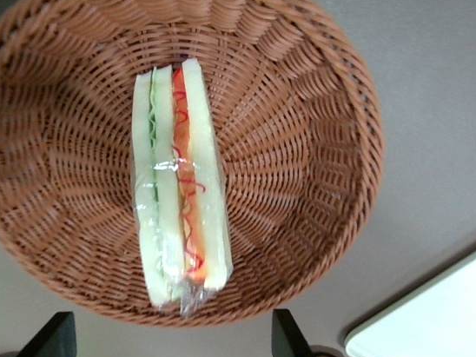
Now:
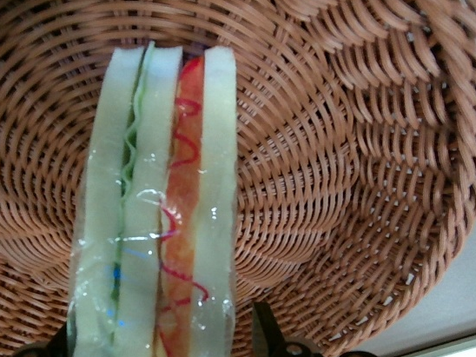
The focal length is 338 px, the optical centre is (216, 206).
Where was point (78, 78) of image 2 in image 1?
[119, 101]
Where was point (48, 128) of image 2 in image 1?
[108, 136]
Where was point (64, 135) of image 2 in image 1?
[117, 138]
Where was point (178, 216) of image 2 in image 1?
[183, 149]
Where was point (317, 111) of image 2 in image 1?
[262, 81]
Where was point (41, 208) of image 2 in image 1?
[113, 193]
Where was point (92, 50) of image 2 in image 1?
[123, 83]
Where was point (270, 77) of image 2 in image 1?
[225, 69]
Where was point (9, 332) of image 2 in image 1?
[109, 288]
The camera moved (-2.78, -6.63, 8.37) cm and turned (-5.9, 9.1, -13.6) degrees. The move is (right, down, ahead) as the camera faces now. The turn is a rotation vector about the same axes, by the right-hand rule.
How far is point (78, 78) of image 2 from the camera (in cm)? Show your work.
In image 1: (119, 101)
Lens distortion: small
With the camera's turn undone = (119, 101) rotated by (5.9, -9.1, 13.6) degrees = (88, 25)
Disparity in y = 25 − 78 = -53 px
Pixels from centre = 25 − 206 = -181 px
Depth = (focal length × move down − pixels from centre × move ahead) ÷ disparity = (338 × (-6.63) − (-181) × 8.37) ÷ (-53) = (-2240.94 − (-1514.97)) ÷ (-53) = -725.97 ÷ (-53) = 13.7 cm
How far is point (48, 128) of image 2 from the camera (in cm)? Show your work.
In image 1: (108, 136)
Lens distortion: small
With the camera's turn undone = (108, 136) rotated by (5.9, -9.1, 13.6) degrees = (67, 60)
Disparity in y = 60 − 128 = -68 px
Pixels from centre = 60 − 206 = -146 px
Depth = (focal length × move down − pixels from centre × move ahead) ÷ disparity = (338 × (-6.63) − (-146) × 8.37) ÷ (-68) = (-2240.94 − (-1222.02)) ÷ (-68) = -1018.92 ÷ (-68) = 15.0 cm
